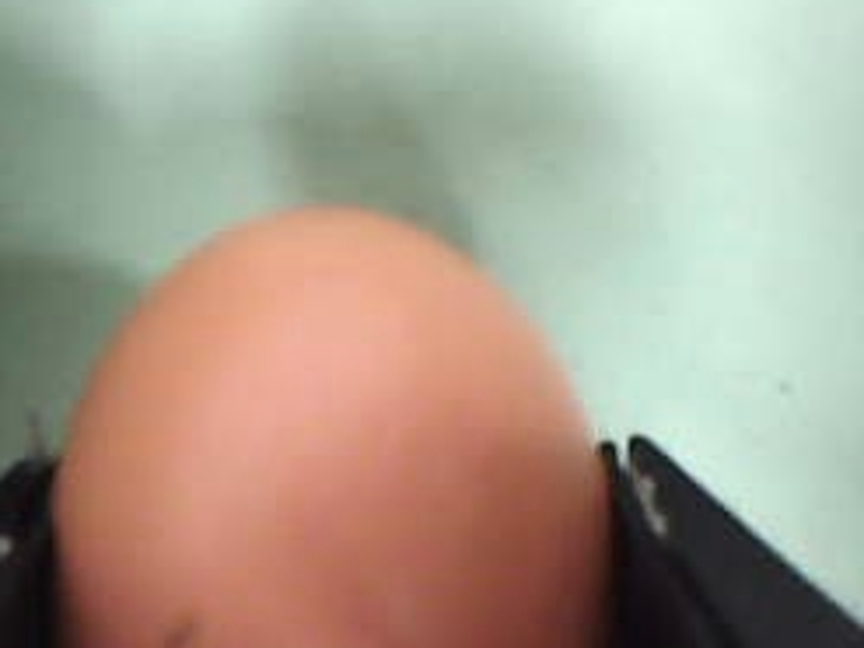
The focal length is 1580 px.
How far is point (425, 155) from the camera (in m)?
0.144
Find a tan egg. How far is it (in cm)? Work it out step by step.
Location: (341, 548)
Endpoints: (61, 583), (610, 583)
Size in pixels = 610 - 61 = 549 px
Actual size: about 3.8 cm
Distance = focal length * actual size / size in pixels = 1580 * 3.8 / 549 = 10.9 cm
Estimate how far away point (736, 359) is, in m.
0.141
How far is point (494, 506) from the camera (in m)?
0.107
